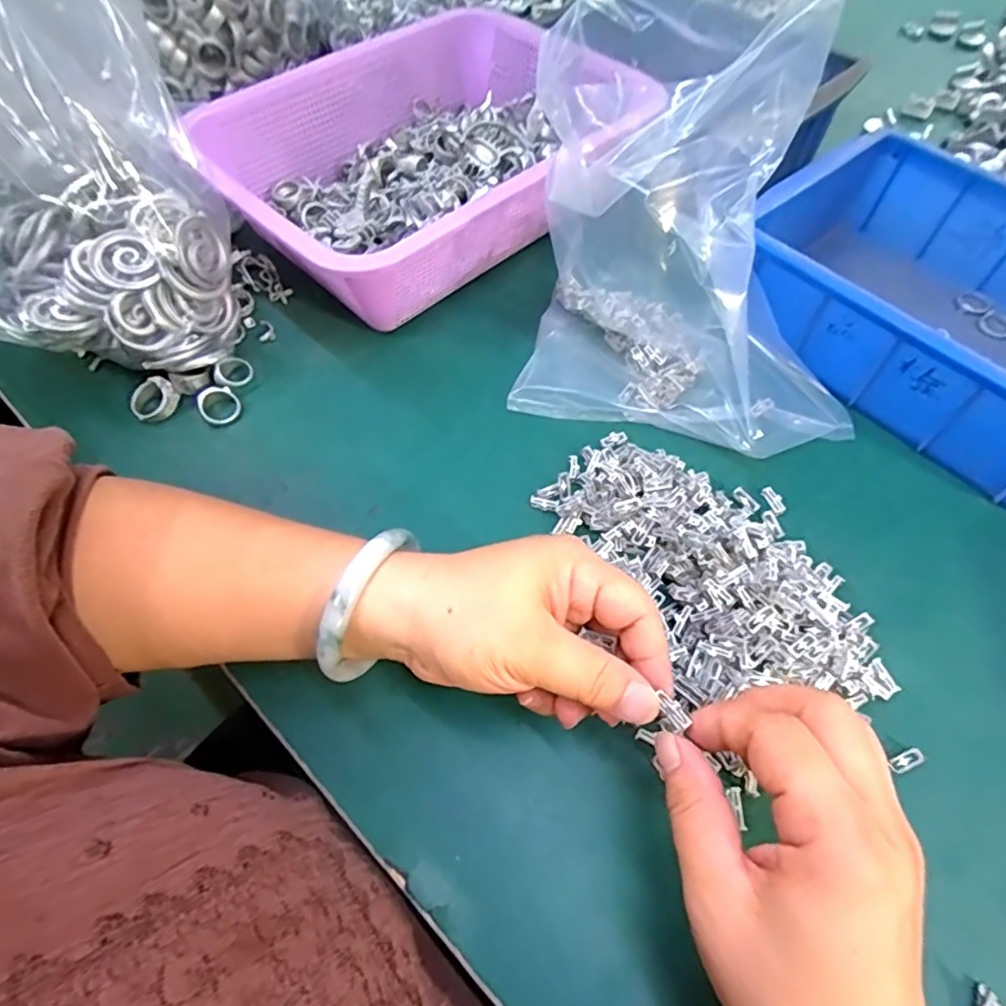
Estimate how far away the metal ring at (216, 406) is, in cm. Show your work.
Endpoints: (196, 406), (242, 406)
Real span ~ 2.9 cm
Span in pixels = 242 - 196 = 46 px
Focal length ~ 590 px
Depth = focal length * real span / span in pixels = 590 * 2.9 / 46 = 37.2 cm
